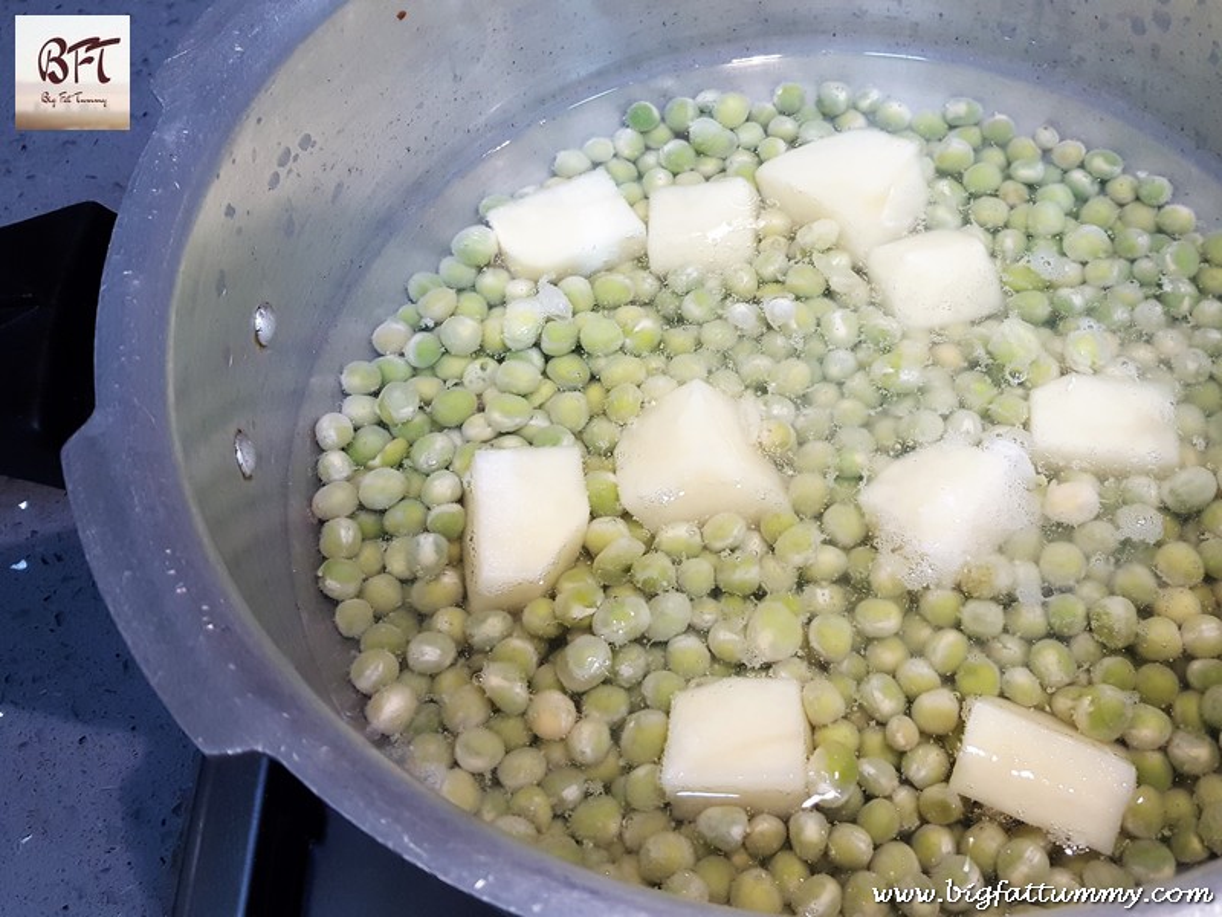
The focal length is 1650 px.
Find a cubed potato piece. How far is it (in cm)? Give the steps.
Location: (1044, 774)
Endpoints: (964, 732), (1123, 815)
Apparent span = √((1123 - 964)² + (815 - 732)²) = 179 px
True span ≈ 2.9 cm
Depth = focal length × true span / apparent span = 1650 × 2.9 / 179 = 26.7 cm
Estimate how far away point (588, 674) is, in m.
0.28
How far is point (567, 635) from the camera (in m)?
0.29
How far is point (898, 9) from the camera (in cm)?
35.7
